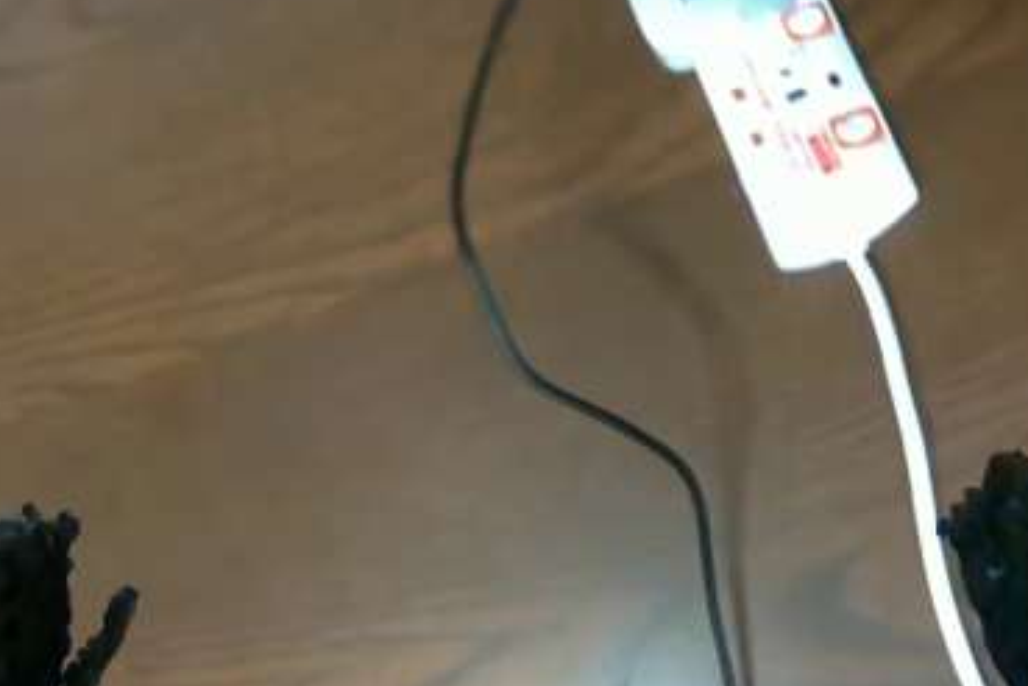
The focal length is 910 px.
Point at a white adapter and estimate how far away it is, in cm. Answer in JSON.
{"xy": [742, 26], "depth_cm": 38.2}
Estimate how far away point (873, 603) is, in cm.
37.5
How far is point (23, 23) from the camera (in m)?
0.599
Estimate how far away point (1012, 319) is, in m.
0.377
